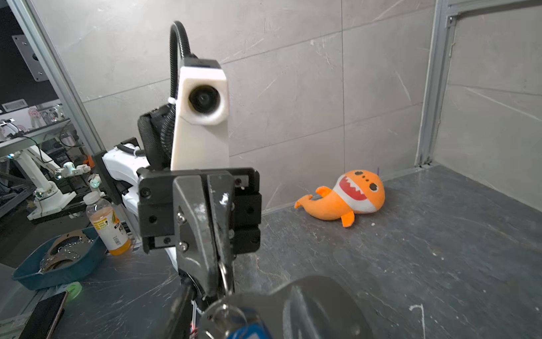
### From where the camera stands, is pixel (153,54) or pixel (183,291) closer?
pixel (183,291)

### what's the real distance pixel (259,208) to pixel (297,329)
[cm]
12.7 cm

### Tell me if pixel (357,239) is farther away than pixel (328,158).
nope

### So how far is pixel (183,291) from pixel (498,87) (cm)?
83.8 cm

### Give me the range from the camera to pixel (498,87). [cm]
63.5 cm

